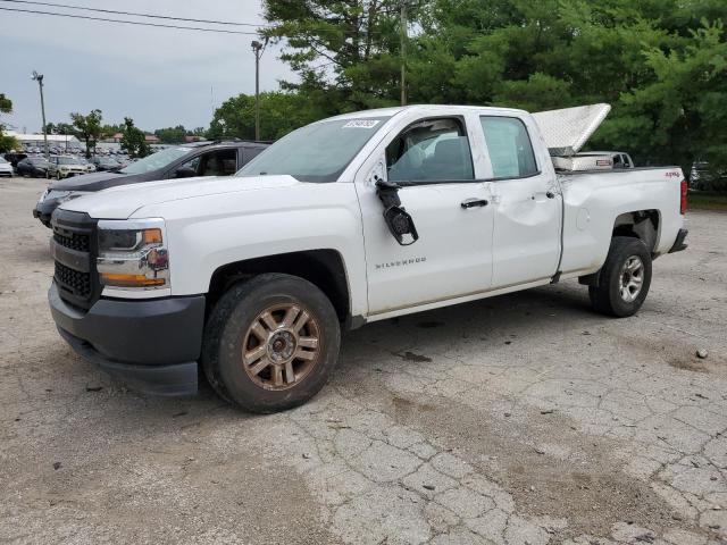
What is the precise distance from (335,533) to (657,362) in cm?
311

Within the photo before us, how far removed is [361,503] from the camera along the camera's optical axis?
281 centimetres

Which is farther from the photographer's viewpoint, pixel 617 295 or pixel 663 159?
pixel 663 159

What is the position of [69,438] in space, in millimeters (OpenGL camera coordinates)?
(-1623, -920, -3436)

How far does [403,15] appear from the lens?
26.0m

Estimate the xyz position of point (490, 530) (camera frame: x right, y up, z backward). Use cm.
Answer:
(53, -109, -261)

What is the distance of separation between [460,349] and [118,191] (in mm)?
2779

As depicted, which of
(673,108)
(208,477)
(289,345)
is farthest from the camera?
(673,108)

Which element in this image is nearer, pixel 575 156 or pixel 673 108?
pixel 575 156

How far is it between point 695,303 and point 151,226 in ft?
18.5

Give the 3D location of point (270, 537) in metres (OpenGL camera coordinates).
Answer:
(-0.38, -1.10, -2.57)

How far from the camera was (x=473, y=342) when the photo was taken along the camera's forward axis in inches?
202

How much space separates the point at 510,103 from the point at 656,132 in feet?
14.0

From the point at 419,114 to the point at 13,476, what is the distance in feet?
10.7

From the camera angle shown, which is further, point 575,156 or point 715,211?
point 715,211

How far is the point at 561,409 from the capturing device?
3.80 m

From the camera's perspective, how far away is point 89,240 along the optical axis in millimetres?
3396

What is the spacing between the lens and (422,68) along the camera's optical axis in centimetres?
2284

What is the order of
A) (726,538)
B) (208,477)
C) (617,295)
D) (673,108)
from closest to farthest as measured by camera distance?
(726,538) → (208,477) → (617,295) → (673,108)

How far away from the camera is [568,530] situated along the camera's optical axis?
103 inches

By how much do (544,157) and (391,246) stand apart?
184 centimetres

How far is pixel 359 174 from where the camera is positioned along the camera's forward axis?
156 inches

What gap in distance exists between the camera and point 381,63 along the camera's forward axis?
25594 mm
